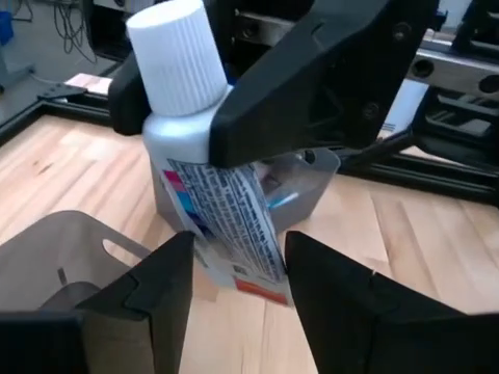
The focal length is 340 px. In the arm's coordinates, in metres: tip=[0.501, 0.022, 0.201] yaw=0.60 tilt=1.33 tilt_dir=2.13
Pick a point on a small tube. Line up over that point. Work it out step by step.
Small tube: pixel (188, 136)
Where the gripper would land: (241, 248)
Error right in the image ≈ -0.021 m
Error up in the image ≈ -0.018 m (measured in the arm's xy plane; from this camera angle, the point appears above the landing spot)
Image right, in the arm's axes = (cos(yaw), sin(yaw)) = (cos(0.60), sin(0.60)) = (0.825, 0.565)
Image up, in the arm's axes = (-sin(yaw), cos(yaw)) = (-0.565, 0.825)
Move = error right * image right + error up * image up = -0.021 * (0.825, 0.565) + (-0.018) * (-0.565, 0.825) = (-0.007, -0.027) m
Goal = tip + move = (0.501, 0.022) + (-0.007, -0.027) = (0.494, -0.005) m
Length of the move = sqrt((-0.007)^2 + (-0.027)^2) = 0.028 m
Already lined up (within 0.02 m)? 0.028 >= 0.02, so no
